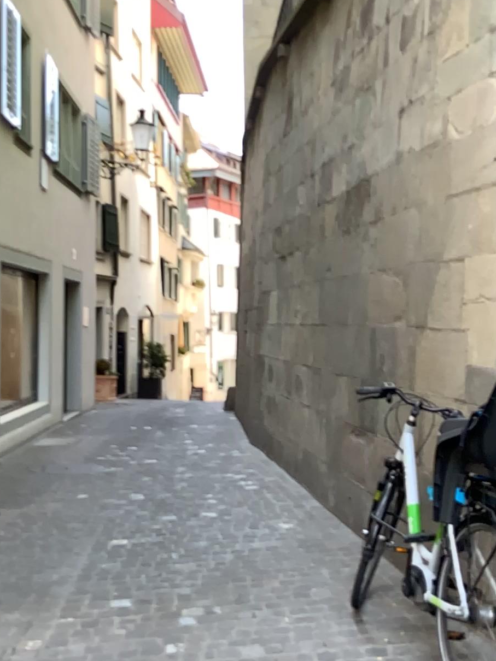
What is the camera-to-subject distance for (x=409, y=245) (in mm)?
4799

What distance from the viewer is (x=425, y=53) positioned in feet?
15.4

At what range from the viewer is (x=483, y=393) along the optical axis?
3768mm

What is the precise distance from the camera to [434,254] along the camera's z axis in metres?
4.45

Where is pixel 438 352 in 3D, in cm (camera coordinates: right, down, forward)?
(97, 11, 435)

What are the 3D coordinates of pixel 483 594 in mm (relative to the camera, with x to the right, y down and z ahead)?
(898, 1006, 3262)

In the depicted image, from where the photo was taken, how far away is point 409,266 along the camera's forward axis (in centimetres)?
478

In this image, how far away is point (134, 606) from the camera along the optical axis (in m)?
4.34

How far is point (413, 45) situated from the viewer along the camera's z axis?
4894mm

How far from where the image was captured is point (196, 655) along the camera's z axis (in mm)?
3710

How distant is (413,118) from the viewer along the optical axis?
15.8ft
